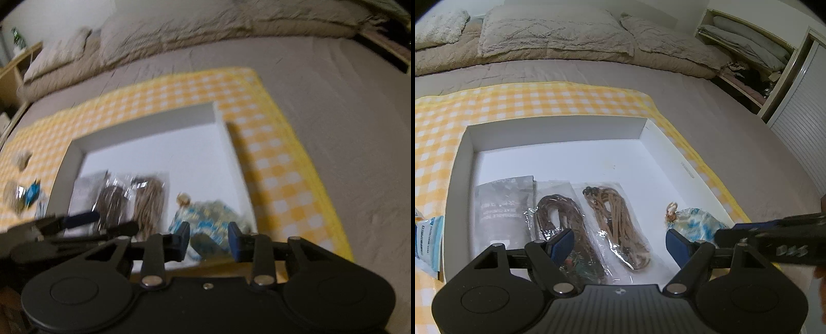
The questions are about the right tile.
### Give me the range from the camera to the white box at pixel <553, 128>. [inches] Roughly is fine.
11 inches

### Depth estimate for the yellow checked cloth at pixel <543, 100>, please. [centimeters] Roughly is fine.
38 centimeters

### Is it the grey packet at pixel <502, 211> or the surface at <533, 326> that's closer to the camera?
The surface at <533, 326>

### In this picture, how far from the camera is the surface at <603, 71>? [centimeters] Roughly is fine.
63 centimeters

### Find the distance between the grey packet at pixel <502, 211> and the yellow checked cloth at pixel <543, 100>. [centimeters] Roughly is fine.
30 centimeters

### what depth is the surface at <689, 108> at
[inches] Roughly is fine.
24 inches

